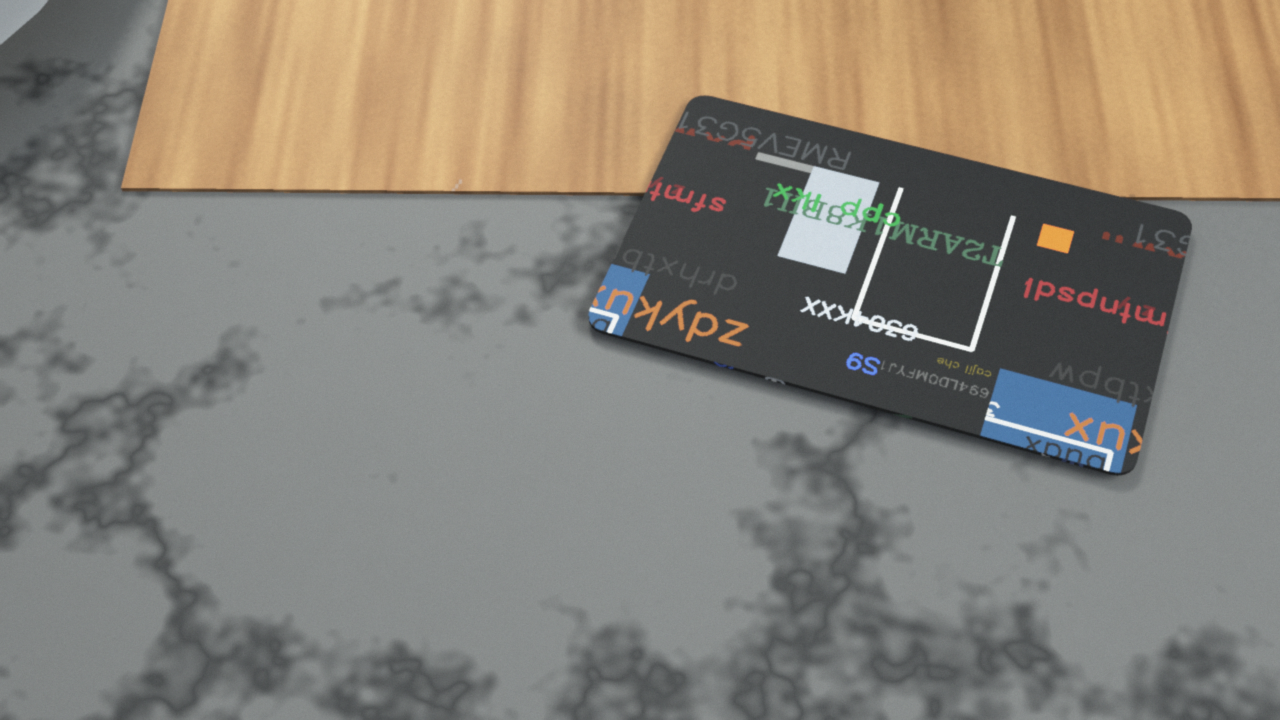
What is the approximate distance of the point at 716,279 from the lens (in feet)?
0.967

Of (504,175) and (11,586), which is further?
(504,175)

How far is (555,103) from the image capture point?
0.320 meters

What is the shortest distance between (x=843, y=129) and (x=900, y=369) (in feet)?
0.167

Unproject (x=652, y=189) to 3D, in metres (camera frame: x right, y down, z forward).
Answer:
(0.002, -0.028, 0.306)

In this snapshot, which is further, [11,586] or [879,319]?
[879,319]

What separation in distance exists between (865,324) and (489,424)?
60 mm

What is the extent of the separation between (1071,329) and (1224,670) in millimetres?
59

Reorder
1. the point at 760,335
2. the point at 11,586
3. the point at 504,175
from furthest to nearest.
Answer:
the point at 504,175, the point at 760,335, the point at 11,586

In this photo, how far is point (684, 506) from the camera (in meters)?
0.271

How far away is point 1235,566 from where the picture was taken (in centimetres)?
26.4

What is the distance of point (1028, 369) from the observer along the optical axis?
0.930 ft

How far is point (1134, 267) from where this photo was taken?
29.5 centimetres

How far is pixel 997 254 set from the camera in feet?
0.976

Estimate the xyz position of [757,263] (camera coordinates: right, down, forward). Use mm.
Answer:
(19, -15, 297)

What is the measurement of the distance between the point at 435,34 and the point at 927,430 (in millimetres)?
117

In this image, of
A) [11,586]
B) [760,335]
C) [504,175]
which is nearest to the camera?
[11,586]

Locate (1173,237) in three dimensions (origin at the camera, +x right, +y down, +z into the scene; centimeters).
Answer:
(8.6, -2.0, 29.9)

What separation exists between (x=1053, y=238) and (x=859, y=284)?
3.3 cm

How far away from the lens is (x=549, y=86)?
0.322m

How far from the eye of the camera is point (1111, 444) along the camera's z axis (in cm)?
27.5

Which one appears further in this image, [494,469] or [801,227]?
[801,227]
